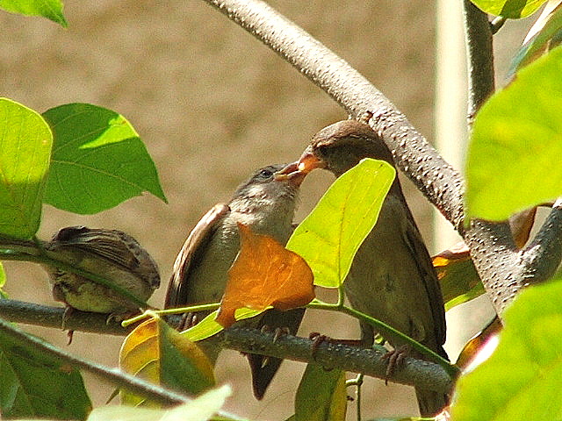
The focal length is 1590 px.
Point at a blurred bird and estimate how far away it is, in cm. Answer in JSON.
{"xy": [386, 252], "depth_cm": 73.0}
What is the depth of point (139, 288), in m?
0.725
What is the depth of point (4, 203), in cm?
49.5
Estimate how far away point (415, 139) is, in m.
0.535
